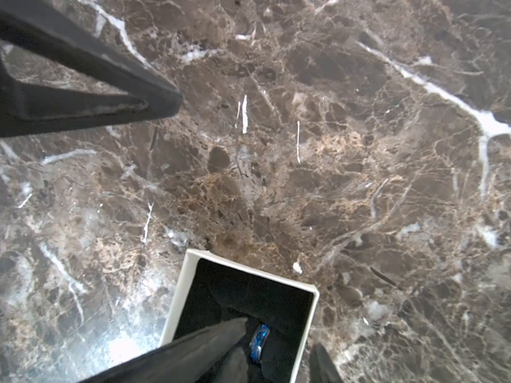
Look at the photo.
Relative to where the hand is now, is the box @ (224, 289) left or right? Left
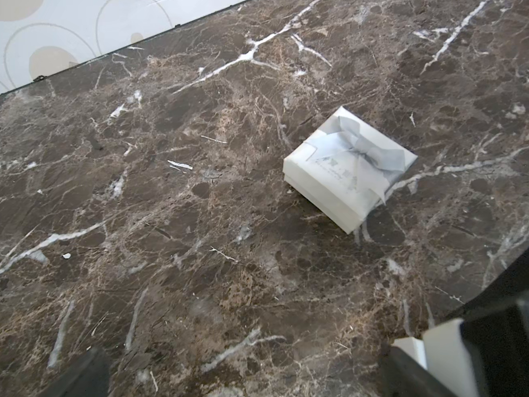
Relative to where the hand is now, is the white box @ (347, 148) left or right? Right
